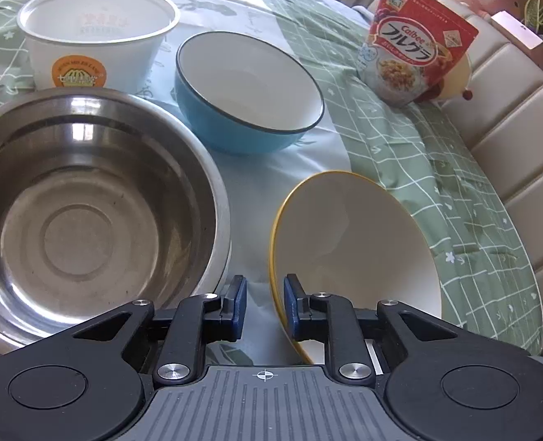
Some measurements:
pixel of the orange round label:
(79, 72)
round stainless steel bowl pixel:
(69, 216)
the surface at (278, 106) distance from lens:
0.279 meters.
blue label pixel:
Can't see any blue label.
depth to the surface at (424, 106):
0.685 meters.
